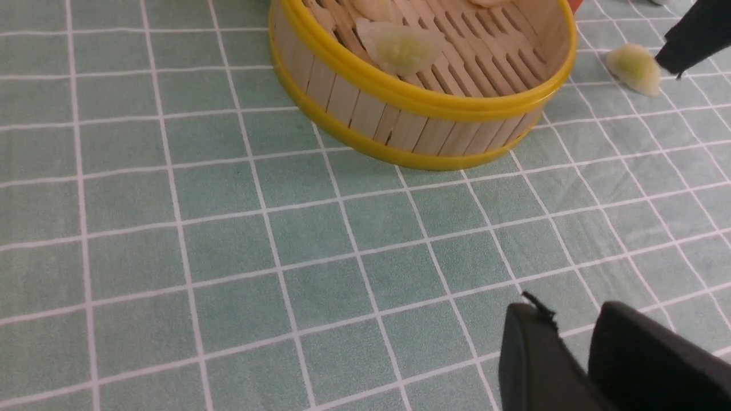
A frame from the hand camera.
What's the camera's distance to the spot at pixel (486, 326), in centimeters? 30.8
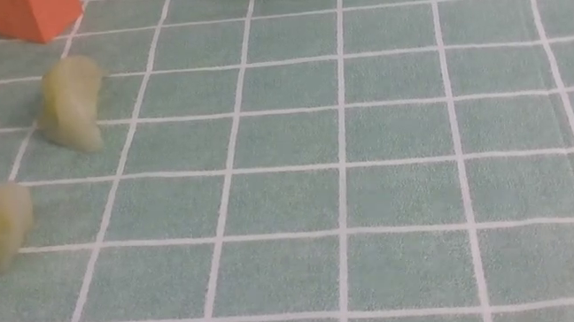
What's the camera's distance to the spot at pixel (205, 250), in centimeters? 30.6
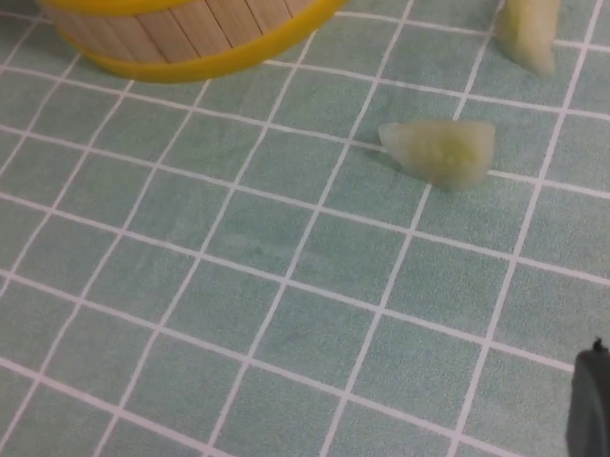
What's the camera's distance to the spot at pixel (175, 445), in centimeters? 29.3
